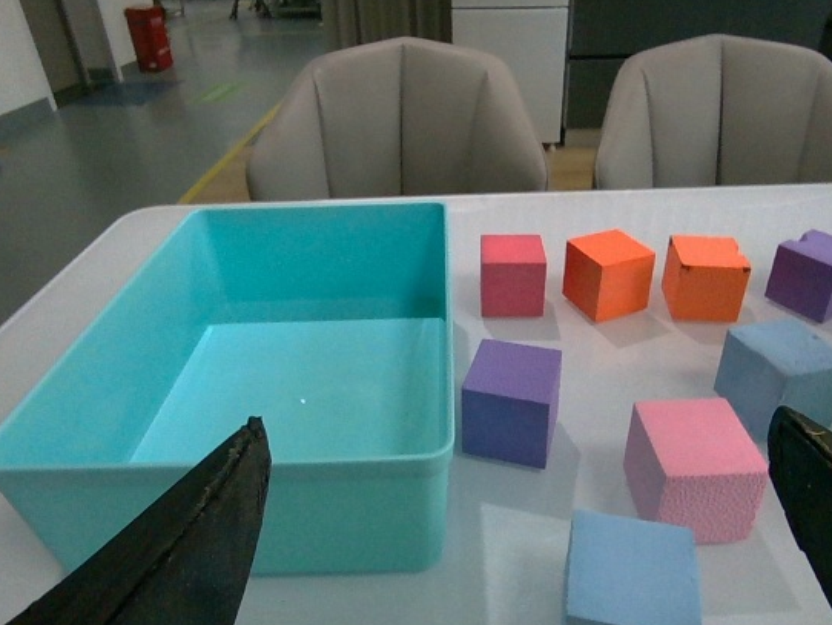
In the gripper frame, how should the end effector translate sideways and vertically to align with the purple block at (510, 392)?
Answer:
Go 33 mm right and 186 mm down.
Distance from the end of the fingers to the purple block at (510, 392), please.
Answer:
I'd put it at 296 mm.
